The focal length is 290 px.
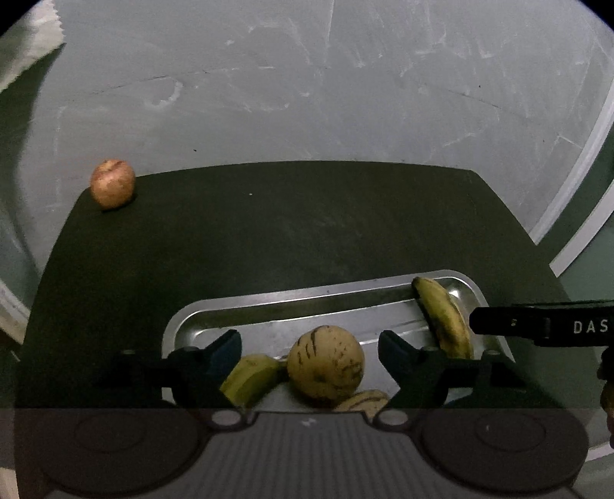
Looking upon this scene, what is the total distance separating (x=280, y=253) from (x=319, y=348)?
0.419 ft

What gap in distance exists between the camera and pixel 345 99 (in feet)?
1.07

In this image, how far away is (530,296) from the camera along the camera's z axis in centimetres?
28.5

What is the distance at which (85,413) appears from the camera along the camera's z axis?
46mm

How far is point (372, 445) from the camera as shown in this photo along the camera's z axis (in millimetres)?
48

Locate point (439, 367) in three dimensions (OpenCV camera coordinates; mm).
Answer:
(45, 36, 85)

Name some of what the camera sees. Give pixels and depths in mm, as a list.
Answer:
- round yellow striped melon (325, 365): 174 mm
- greenish banana (250, 378): 187 mm
- yellow banana (445, 317): 235 mm
- reddish apple (112, 183): 262 mm
- metal tray (307, 298): 237 mm
- black mat (269, 238): 294 mm

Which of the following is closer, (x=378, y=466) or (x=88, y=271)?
(x=378, y=466)

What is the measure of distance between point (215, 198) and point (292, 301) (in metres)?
0.18

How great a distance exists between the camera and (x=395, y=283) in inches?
10.17

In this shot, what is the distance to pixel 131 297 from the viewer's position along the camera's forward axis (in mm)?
228

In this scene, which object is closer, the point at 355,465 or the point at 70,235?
the point at 355,465

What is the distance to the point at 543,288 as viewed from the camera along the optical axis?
29.9 cm

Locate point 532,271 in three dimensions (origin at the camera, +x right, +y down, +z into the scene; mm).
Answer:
(322, 13, 316)

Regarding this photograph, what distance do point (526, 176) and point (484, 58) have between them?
361mm

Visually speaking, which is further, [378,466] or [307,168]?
[307,168]

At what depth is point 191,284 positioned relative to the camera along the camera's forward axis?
247 millimetres

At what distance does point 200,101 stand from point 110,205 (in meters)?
0.17
